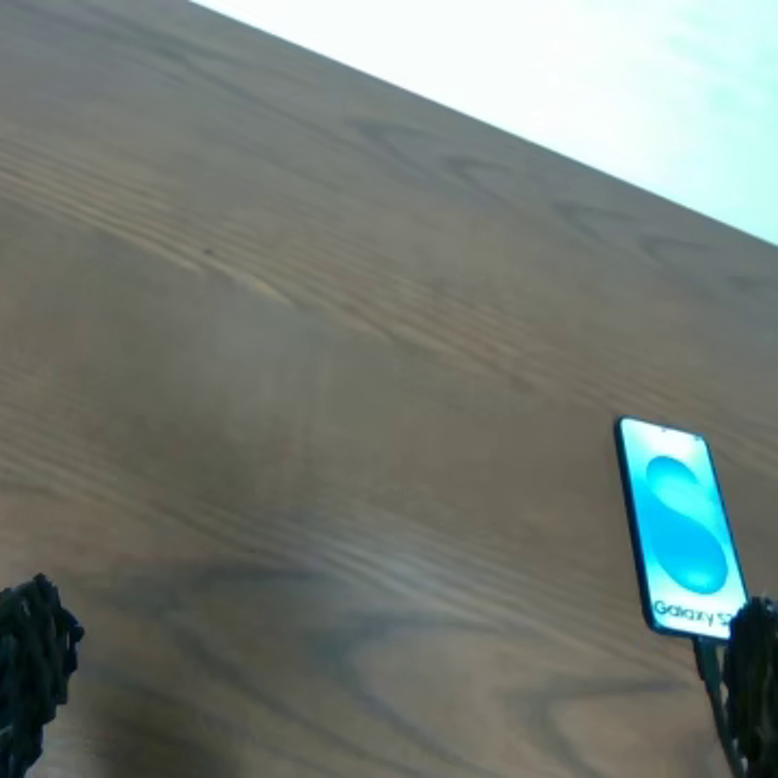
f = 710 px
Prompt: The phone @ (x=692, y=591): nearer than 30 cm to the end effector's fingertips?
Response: nope

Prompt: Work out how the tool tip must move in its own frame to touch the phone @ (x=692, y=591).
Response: 18.4 cm to the right, then 23.5 cm down, then 26.8 cm forward

